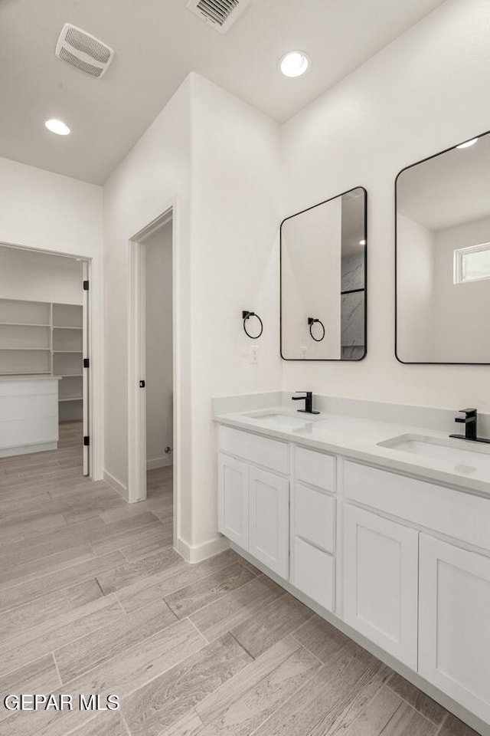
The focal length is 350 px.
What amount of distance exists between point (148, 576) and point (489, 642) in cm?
158

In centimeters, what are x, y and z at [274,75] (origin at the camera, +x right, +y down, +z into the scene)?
(17, -170, 202)

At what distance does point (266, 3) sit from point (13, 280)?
5123 millimetres

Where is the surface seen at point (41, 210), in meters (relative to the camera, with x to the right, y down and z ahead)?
(-1.81, -1.40, 3.09)

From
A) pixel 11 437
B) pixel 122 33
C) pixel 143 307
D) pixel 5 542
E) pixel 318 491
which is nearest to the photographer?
pixel 318 491

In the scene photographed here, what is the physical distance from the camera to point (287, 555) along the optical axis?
1.65 m

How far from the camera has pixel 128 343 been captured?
9.41 feet

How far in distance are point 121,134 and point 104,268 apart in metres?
1.18

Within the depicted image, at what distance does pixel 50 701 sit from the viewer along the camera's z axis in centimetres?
122

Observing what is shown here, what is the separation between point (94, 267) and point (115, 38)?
189 cm

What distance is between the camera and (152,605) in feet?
5.56

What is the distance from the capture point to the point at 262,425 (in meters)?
1.77

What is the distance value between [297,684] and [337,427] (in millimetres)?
1049

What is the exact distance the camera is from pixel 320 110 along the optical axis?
217cm

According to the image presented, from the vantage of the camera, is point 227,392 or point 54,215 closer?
point 227,392

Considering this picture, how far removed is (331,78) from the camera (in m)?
2.04

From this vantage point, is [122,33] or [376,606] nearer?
[376,606]

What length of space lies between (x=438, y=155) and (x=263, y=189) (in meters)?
1.08

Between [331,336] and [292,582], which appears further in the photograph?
[331,336]

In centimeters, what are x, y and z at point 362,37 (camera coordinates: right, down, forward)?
(60, -168, 177)

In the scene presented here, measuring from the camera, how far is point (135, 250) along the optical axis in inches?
111

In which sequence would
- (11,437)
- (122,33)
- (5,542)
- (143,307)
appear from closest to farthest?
1. (122,33)
2. (5,542)
3. (143,307)
4. (11,437)

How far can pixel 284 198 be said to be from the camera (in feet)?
8.02
